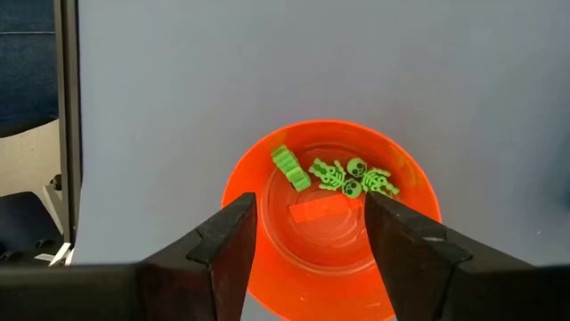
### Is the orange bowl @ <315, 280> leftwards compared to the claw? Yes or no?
No

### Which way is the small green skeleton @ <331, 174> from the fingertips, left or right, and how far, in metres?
0.020 m right

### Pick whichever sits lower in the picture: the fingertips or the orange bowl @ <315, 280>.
The orange bowl @ <315, 280>

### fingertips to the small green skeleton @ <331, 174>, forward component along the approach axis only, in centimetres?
7.2 cm

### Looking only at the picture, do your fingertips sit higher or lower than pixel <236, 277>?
Higher

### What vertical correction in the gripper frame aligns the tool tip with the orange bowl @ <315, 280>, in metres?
0.088 m down

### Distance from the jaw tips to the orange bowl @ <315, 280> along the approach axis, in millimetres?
57 mm

